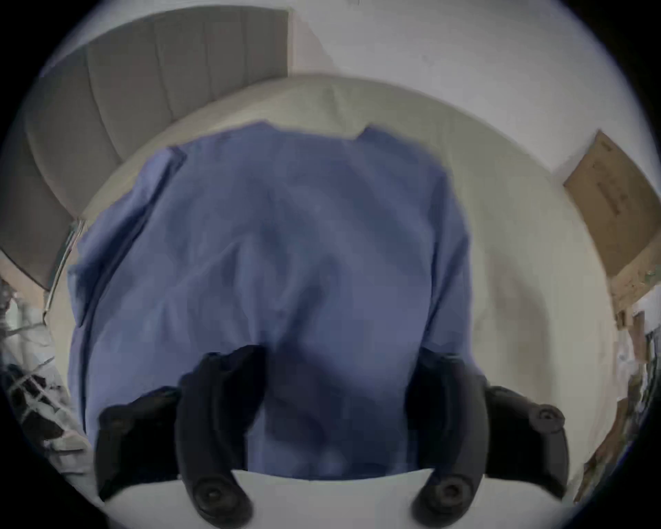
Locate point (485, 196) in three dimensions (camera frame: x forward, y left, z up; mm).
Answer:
(160, -168, 75)

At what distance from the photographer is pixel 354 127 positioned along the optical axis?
19.1cm

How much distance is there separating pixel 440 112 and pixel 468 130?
7.3 centimetres

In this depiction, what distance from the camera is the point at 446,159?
181 millimetres

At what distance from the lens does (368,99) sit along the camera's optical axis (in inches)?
10.14

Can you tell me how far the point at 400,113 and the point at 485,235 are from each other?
0.238m

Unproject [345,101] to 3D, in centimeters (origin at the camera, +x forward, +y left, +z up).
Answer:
(23.9, -2.3, 25.9)

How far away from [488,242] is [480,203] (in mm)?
51

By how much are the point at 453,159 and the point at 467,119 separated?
31.5 cm

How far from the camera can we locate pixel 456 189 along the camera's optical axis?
0.559ft

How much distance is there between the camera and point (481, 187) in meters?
0.167

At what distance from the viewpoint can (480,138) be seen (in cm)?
25.6

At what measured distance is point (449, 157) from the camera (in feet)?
0.608

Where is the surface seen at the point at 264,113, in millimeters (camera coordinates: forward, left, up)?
(205, 91, 208)

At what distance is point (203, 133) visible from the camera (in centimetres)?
19.9

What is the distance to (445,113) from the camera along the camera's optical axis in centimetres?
29.0

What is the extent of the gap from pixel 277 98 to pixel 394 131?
20.6 cm

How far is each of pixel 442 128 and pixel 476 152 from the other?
69 mm
